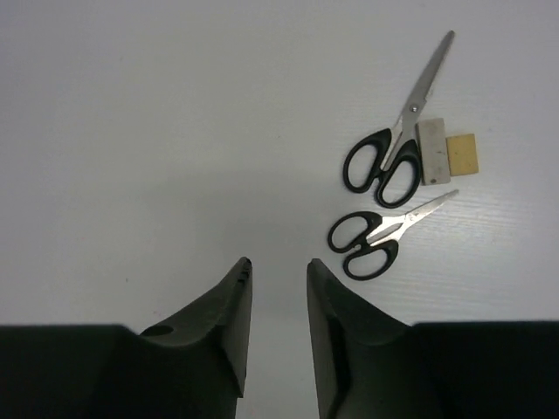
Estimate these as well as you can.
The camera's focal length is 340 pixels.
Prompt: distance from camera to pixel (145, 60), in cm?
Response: ~33.3 cm

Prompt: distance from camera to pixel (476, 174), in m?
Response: ~0.284 m

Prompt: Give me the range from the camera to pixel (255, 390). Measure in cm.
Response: ~31.7 cm

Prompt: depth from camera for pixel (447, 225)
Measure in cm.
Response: ~28.9 cm

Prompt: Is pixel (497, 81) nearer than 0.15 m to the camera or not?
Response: No

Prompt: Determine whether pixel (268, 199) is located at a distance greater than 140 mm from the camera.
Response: Yes

